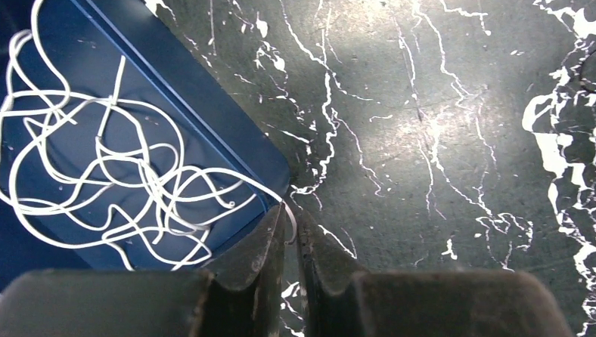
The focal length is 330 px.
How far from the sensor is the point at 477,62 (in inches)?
7.07

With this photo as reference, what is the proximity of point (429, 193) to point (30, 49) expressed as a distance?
269 millimetres

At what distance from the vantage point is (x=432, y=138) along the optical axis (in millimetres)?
196

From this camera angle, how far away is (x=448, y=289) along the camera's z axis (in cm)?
3.3

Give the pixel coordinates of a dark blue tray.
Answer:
(206, 119)

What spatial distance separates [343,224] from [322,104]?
8.2 cm

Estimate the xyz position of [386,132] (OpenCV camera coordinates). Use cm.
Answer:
(5.4, -2.2, 19.8)

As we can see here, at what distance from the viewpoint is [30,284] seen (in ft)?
0.108

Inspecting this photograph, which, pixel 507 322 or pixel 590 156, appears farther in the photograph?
pixel 590 156

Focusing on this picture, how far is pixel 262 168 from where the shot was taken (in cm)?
17.2

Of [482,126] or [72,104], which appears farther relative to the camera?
[72,104]

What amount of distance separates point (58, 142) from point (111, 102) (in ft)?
0.184

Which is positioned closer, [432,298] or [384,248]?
[432,298]

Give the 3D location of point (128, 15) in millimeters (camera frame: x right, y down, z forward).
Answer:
(-85, -77, 163)

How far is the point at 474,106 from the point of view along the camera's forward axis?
7.37 inches

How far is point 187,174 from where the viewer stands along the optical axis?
0.220 metres

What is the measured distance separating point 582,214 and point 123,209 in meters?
0.304

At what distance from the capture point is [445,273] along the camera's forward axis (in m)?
0.034
